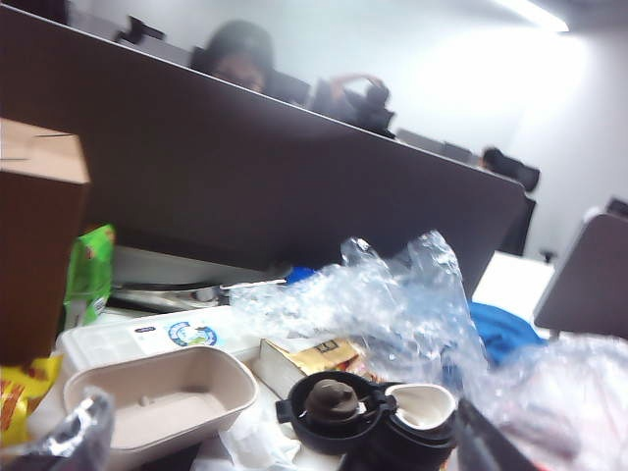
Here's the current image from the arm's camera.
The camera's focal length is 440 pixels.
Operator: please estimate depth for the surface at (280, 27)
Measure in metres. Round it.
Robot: About 2.73 metres.
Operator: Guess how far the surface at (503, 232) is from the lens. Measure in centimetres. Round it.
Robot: Estimated at 94 centimetres.
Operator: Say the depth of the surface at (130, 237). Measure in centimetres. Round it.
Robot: The depth is 74 centimetres.
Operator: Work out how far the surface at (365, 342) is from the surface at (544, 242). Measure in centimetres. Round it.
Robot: About 276 centimetres, straight-line.
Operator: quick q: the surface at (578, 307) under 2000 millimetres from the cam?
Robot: yes
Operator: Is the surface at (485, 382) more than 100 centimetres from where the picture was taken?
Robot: no
